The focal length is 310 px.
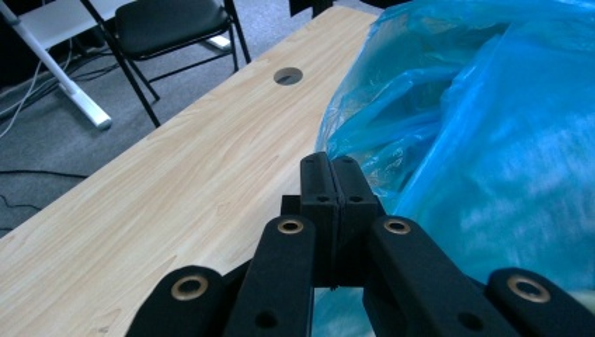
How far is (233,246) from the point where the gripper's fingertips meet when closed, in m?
0.253

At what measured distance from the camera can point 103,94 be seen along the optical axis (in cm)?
155.7

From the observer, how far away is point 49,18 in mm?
1353

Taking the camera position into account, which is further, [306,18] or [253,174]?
[306,18]

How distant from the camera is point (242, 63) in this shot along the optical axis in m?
1.540

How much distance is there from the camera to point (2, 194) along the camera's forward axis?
1220mm

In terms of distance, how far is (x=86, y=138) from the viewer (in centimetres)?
137.4

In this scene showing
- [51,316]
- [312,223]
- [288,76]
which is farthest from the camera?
[288,76]

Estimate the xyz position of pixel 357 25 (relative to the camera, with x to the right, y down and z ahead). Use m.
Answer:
(0.116, -0.279, 0.592)

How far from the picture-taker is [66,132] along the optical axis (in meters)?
1.414

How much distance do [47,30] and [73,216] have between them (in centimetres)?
145.7

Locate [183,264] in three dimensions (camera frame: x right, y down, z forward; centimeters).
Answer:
(-12.6, 10.5, 33.3)

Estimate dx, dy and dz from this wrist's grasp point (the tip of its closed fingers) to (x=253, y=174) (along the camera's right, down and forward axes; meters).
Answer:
(-0.067, 0.000, 0.284)

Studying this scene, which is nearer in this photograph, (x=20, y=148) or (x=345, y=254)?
(x=345, y=254)

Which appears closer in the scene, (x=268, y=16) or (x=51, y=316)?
(x=51, y=316)

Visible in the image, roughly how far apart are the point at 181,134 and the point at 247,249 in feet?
0.722

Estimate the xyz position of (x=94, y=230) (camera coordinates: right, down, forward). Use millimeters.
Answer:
(-248, 76, 370)

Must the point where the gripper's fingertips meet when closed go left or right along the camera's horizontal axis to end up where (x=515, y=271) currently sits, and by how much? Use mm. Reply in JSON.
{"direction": "right", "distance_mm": 33}

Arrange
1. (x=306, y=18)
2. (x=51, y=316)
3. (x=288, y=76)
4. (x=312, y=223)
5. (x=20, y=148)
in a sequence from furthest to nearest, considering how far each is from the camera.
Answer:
(x=306, y=18) → (x=20, y=148) → (x=288, y=76) → (x=51, y=316) → (x=312, y=223)

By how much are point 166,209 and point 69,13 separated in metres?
1.562

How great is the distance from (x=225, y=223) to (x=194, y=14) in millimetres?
952

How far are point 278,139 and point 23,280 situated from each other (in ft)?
1.114

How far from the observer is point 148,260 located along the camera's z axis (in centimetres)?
33.9

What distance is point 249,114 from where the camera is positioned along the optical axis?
468 millimetres

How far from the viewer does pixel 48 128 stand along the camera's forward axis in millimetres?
1444

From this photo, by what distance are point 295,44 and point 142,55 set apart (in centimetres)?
65.8

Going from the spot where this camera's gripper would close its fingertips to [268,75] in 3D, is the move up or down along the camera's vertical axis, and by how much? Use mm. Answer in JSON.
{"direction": "up", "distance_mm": 169}
